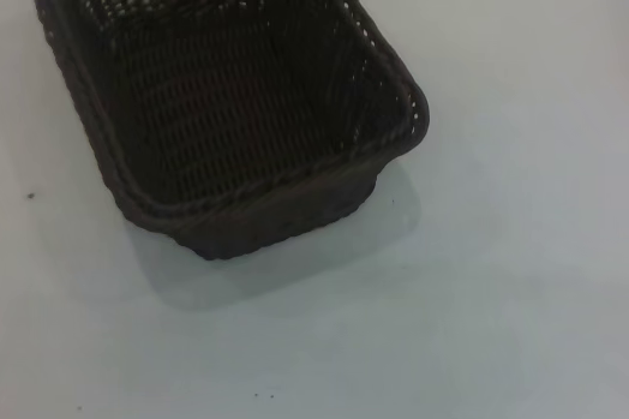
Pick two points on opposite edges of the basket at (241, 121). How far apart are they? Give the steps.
Actual span ≈ 20.1 cm
Edges: (85, 130), (426, 130)
Span in pixels = 426 - 85 = 341 px
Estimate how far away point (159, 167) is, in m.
0.527
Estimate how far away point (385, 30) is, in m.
0.625
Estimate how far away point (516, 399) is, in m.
0.459
